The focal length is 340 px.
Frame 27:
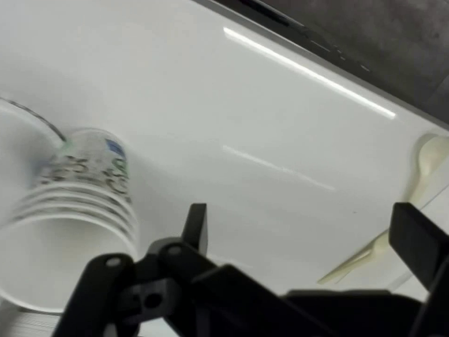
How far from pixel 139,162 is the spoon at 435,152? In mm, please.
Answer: 328 millimeters
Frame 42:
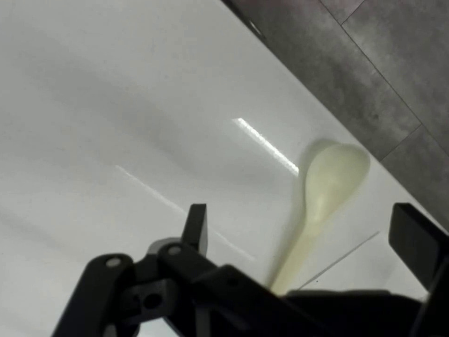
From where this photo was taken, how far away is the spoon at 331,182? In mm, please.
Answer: 216 millimeters
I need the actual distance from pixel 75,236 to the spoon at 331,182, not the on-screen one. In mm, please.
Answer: 167 millimeters
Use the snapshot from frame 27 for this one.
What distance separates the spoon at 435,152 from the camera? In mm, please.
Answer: 381 millimeters
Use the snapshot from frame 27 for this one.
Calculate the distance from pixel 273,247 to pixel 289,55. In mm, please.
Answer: 257 millimeters
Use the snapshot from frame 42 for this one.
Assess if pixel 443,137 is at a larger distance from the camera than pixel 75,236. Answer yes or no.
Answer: Yes
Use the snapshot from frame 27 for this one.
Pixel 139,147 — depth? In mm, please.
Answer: 354 millimeters
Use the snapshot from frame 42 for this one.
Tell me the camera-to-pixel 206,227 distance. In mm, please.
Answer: 145 millimeters
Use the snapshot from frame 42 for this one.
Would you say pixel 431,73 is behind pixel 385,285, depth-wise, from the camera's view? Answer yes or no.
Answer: Yes
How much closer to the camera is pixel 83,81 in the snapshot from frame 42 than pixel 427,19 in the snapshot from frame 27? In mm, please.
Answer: 960 millimeters
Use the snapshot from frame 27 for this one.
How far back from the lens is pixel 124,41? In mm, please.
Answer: 291 millimeters
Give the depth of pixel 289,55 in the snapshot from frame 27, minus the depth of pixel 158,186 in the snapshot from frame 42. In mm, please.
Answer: 96 millimeters
